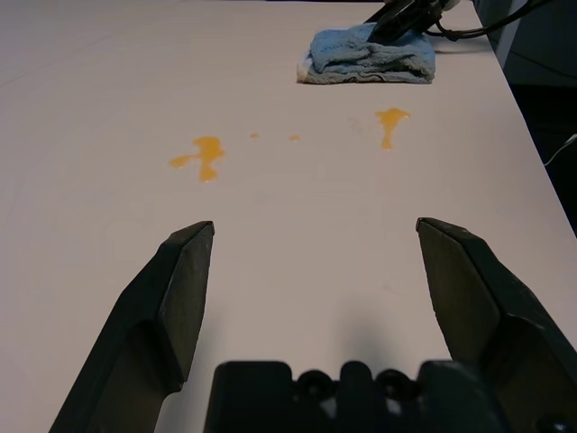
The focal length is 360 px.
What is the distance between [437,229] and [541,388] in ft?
0.181

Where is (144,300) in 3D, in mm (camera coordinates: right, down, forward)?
(-31, 18, 77)

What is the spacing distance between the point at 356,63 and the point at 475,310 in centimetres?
35.6

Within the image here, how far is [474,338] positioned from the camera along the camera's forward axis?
0.293 feet

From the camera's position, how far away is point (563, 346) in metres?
0.072

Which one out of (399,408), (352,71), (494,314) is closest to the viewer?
(399,408)

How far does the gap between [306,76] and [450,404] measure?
384mm

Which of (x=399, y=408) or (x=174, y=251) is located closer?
(x=399, y=408)

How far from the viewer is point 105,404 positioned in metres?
0.060

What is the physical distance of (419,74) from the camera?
0.389 m

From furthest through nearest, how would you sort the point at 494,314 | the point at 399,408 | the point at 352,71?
1. the point at 352,71
2. the point at 494,314
3. the point at 399,408

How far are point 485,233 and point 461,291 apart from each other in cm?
14.0

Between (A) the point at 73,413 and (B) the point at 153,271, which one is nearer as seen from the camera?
(A) the point at 73,413

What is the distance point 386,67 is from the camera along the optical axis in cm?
38.6

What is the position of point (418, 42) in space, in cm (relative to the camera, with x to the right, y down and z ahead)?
(14.7, -19.9, 40.0)

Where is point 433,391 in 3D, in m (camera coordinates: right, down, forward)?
(0.024, 0.029, 0.059)

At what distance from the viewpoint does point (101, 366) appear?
0.063 metres

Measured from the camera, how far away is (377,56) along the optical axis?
383 mm

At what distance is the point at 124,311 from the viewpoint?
0.074 m

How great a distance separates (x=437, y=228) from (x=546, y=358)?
0.173ft

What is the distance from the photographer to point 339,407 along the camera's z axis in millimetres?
57

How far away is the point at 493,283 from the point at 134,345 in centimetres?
8.4

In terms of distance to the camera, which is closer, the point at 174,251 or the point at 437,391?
the point at 437,391
